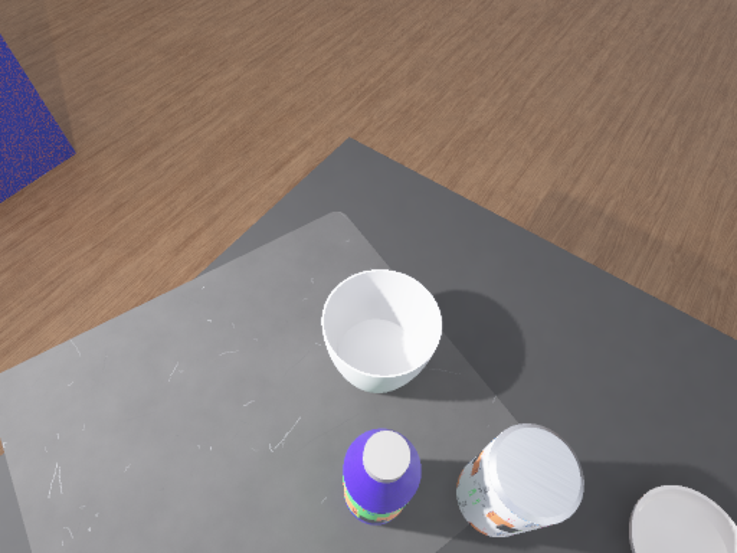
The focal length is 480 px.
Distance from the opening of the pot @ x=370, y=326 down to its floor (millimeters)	77
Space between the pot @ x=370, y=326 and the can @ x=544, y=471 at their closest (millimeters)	82
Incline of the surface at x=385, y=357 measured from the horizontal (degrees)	0
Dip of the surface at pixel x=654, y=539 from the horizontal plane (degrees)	0
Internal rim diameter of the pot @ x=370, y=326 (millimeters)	106
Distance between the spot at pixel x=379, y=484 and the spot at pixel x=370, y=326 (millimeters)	215
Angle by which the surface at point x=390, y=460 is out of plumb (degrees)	90
